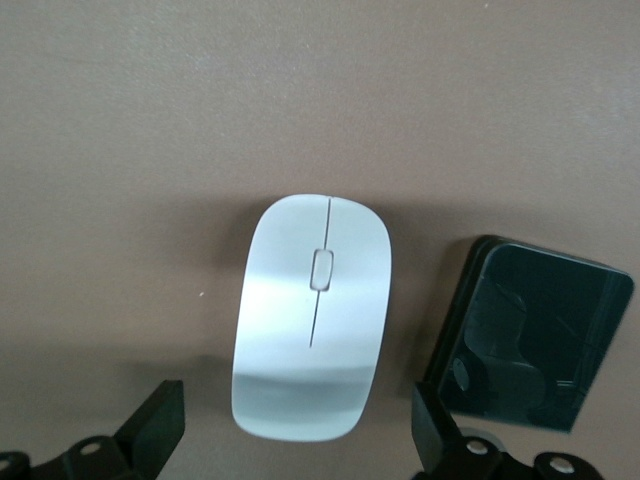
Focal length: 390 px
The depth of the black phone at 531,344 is 6.9 inches.
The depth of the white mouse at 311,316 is 6.2 inches.
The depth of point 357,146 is 6.3 inches.
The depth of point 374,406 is 7.5 inches.
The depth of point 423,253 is 6.8 inches.
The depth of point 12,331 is 6.5 inches.
